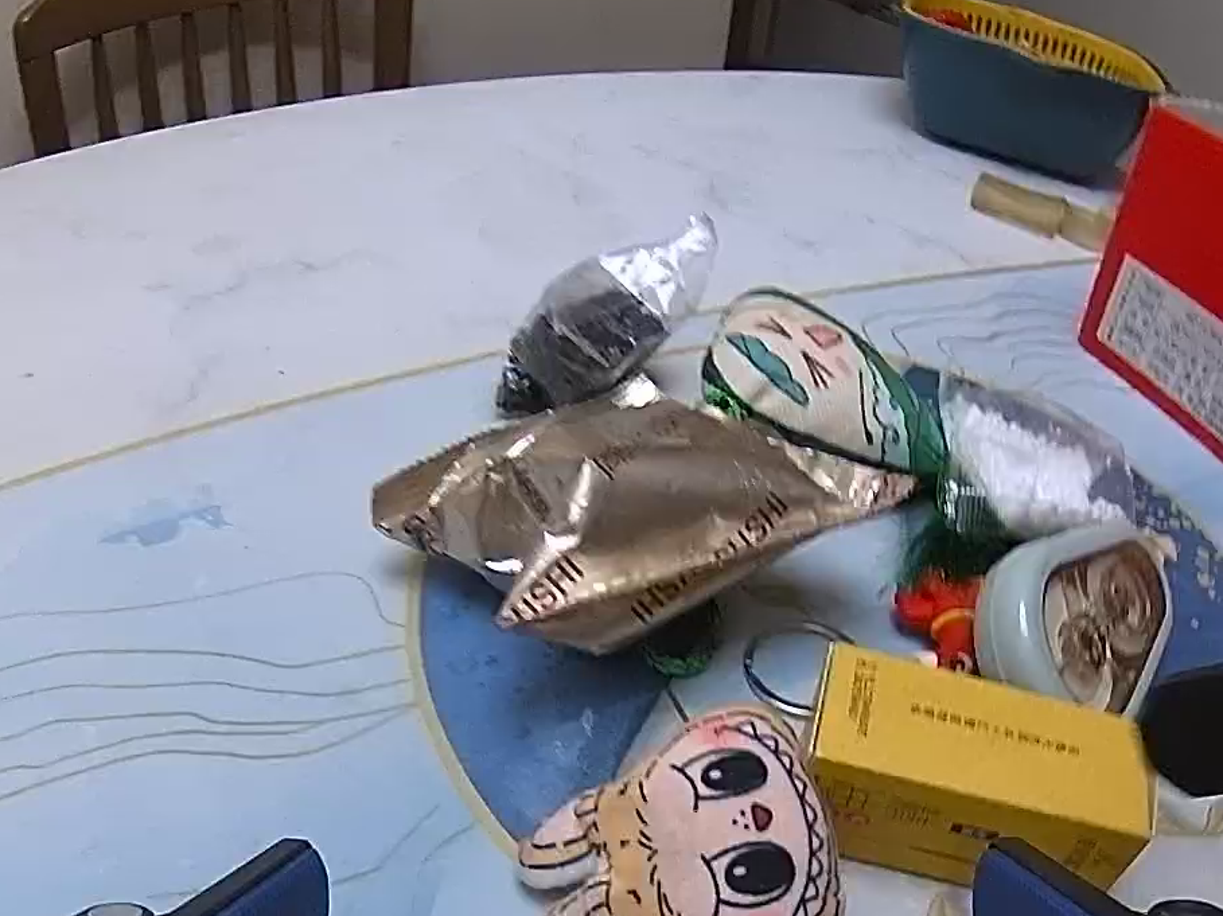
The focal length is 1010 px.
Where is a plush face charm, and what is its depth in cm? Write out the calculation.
Location: (705, 869)
Endpoints: (593, 833), (838, 861)
Size in pixels = √((838 - 593)² + (861 - 833)²) = 247 px
Real size ≈ 4.3 cm
Depth = focal length · real size / size in pixels = 1010 · 4.3 / 247 = 17.6 cm
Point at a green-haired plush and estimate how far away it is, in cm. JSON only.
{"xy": [813, 371], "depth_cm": 26.0}
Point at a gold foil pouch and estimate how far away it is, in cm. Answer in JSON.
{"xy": [624, 519], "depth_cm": 20.8}
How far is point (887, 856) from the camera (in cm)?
19.6
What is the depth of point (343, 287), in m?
0.348
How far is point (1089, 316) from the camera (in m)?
0.368
